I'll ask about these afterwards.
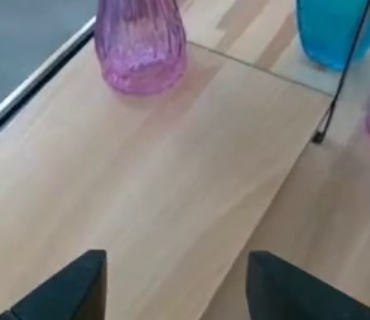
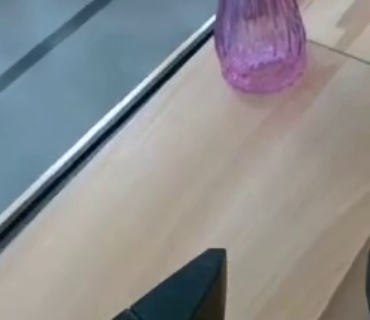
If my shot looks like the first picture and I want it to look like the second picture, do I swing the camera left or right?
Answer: Left.
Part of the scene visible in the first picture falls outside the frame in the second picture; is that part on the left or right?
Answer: Right.
